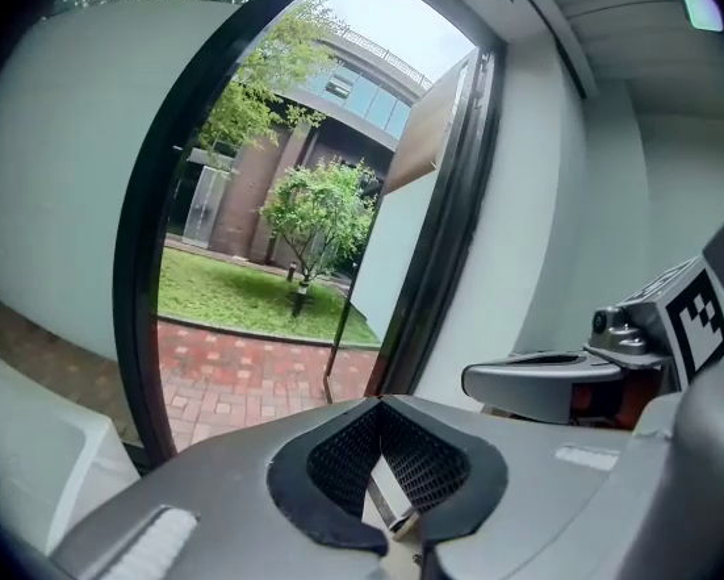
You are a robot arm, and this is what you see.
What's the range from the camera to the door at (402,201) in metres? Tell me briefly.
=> I'd say 0.99 m.
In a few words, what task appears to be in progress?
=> Possibly opening or passing through a door.
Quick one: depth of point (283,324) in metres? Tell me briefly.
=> 2.46 m, roughly.
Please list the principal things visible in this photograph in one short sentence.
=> The photograph shows a grey gripper with black jaws, a second gripper with a black-and-white marker, a dark-framed opening, trees, grass, red paving and a building.
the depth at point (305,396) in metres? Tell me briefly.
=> Close to 1.41 m.
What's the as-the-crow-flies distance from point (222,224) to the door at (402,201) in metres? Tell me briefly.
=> Roughly 6.75 m in a straight line.
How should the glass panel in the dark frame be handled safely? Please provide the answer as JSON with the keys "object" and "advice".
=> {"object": "glass panel in the dark frame", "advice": "Move it slowly by its frame, avoid striking the glass, and keep the gripper clear of the closing edge."}
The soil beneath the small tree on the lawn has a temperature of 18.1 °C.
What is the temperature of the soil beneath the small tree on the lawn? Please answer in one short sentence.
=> The soil beneath the small tree has a temperature of 18.1 °C.
